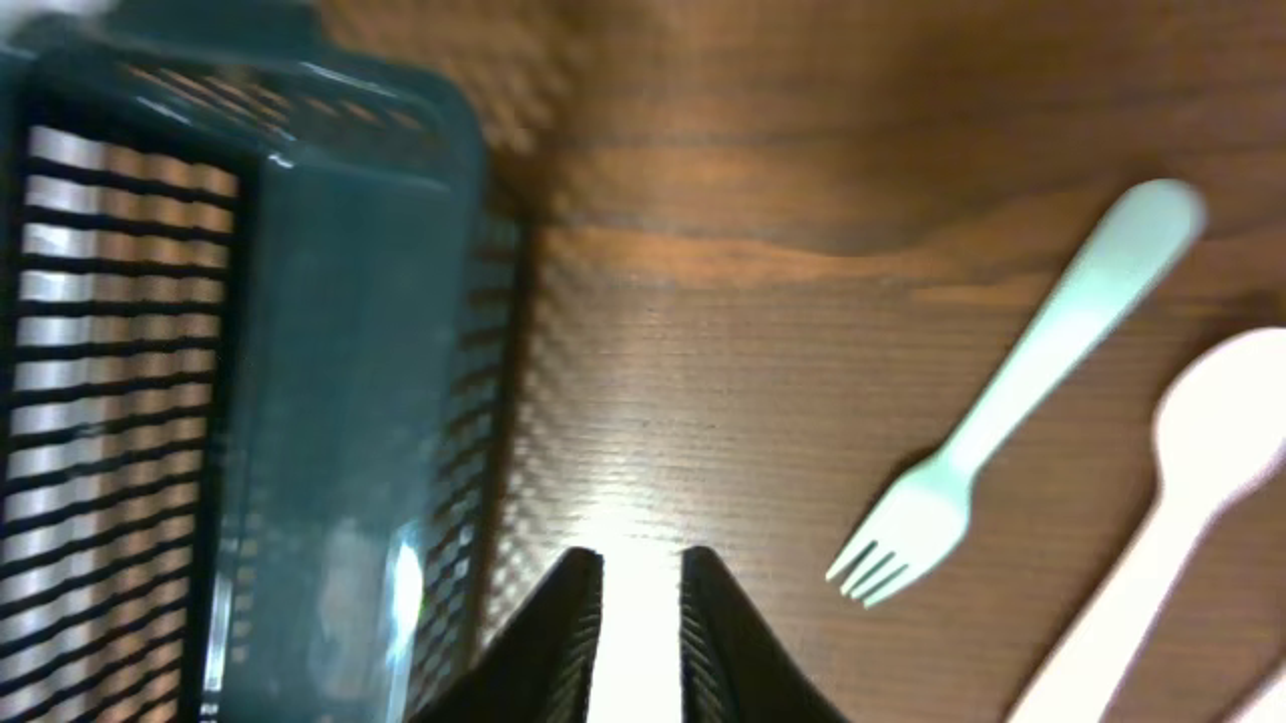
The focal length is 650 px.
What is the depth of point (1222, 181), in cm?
18.7
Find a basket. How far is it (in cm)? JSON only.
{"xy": [262, 242], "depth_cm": 23.1}
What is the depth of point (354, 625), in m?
0.245
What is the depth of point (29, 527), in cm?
18.3
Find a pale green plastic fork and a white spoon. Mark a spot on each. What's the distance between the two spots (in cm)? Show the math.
Pale green plastic fork: at (909, 535), depth ≈ 20.4 cm
White spoon: at (1220, 412), depth ≈ 18.9 cm
Gap across the image ≈ 9.4 cm
Depth gap = 20.4 - 18.9 = 1.5 cm
Distance = √(gap across the image² + depth gap²) = √(9.4² + 1.5²) = 9.5 cm
